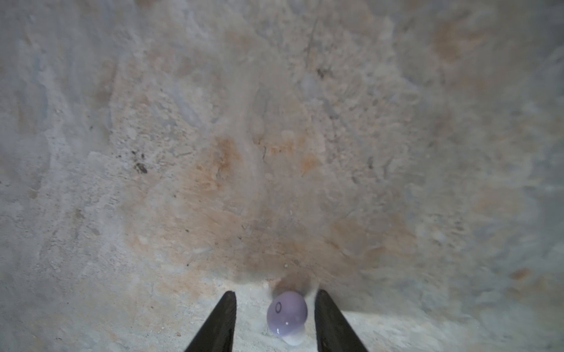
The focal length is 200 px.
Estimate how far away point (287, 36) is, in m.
0.064
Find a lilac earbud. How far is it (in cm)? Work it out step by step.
Pixel: (286, 312)
Opposite edges: (266, 314), (306, 320)
Size in the image = √((306 − 266)² + (320 − 314)²) = 40 px
Actual size ≈ 1.8 cm
Distance = focal length × actual size ÷ size in the image = 200 × 1.8 ÷ 40 = 9.0 cm
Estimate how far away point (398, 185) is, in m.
0.071
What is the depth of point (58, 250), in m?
0.136
